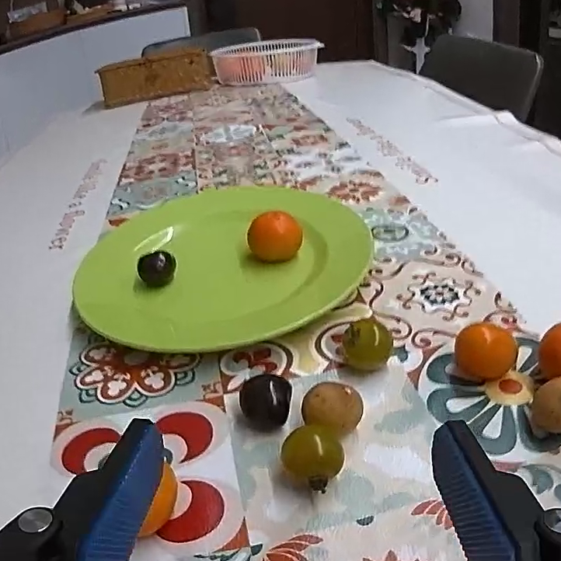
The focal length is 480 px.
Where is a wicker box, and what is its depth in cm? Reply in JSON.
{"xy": [156, 74], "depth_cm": 94.7}
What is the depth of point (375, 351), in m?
0.246
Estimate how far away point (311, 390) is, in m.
0.217
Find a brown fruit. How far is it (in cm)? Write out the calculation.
Position in the image: (332, 405)
Edges: (304, 395), (360, 418)
Size in the image = sqrt((360 - 304)**2 + (418 - 395)**2) = 61 px
Real size ~ 2.8 cm
Distance = focal length * real size / size in the image = 480 * 2.8 / 61 = 22.0 cm
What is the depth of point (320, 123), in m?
0.668
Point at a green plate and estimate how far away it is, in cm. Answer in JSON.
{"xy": [218, 303], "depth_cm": 31.3}
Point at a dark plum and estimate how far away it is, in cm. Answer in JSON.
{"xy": [156, 268], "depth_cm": 32.3}
